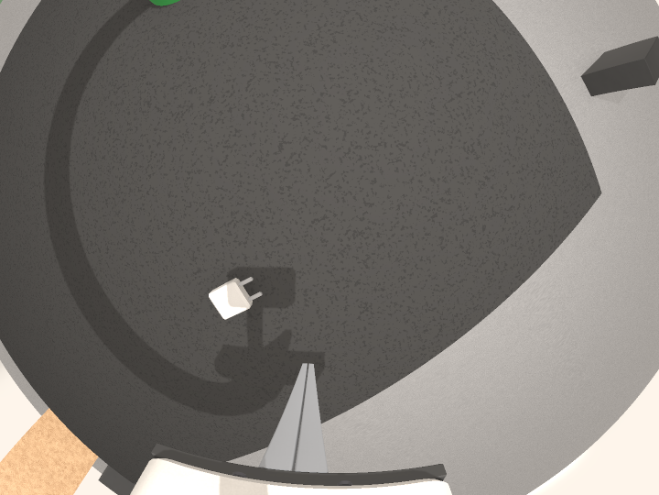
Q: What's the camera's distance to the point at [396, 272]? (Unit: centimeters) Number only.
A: 28.1
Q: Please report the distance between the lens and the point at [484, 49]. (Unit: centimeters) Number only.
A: 21.6
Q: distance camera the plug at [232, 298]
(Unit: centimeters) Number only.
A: 27.3
